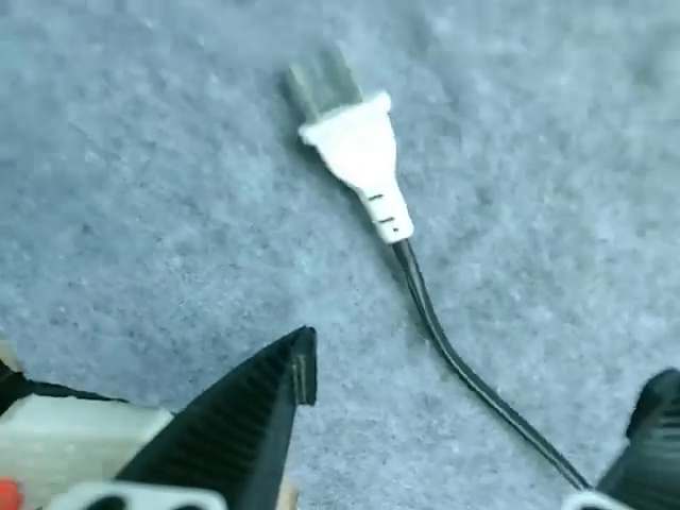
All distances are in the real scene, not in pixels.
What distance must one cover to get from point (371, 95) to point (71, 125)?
7.8cm

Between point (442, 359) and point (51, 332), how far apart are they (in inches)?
4.95

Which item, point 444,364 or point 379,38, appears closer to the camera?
point 379,38

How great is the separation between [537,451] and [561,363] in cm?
4.1

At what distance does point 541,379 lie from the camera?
0.545ft

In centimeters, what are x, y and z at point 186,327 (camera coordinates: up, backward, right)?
(-2.3, -15.2, -5.3)

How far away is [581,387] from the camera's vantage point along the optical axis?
16.8 cm

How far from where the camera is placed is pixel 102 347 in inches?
6.07

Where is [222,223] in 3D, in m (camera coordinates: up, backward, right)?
(0.009, -0.138, -0.037)

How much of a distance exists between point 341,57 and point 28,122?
8.3 cm

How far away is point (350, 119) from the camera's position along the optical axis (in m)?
0.114

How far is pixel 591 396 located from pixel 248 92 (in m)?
0.152

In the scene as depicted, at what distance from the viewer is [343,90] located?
12.3 cm

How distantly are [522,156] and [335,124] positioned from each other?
0.054 metres

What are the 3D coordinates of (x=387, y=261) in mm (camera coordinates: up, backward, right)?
(-2, -144, 10)

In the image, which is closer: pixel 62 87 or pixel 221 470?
pixel 221 470

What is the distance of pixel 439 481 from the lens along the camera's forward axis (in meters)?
0.187

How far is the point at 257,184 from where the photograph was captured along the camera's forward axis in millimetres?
133

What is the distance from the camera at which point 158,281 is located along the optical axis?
145 mm

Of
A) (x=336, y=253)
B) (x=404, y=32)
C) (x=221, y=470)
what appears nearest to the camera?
(x=221, y=470)

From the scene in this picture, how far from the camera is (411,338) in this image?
0.157m

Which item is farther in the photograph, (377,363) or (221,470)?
(377,363)

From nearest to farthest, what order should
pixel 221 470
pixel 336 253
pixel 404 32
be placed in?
pixel 221 470 < pixel 404 32 < pixel 336 253
